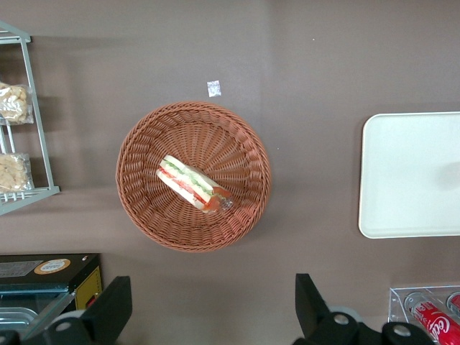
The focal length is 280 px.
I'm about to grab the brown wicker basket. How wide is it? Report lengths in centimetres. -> Roughly 29.1 centimeters.
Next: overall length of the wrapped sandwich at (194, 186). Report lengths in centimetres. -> Roughly 16.3 centimeters.
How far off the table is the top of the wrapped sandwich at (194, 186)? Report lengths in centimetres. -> Roughly 12.0 centimeters.
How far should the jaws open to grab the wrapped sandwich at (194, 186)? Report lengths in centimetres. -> Roughly 5.4 centimeters.
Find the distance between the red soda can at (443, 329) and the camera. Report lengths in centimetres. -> Roughly 52.5 centimeters.
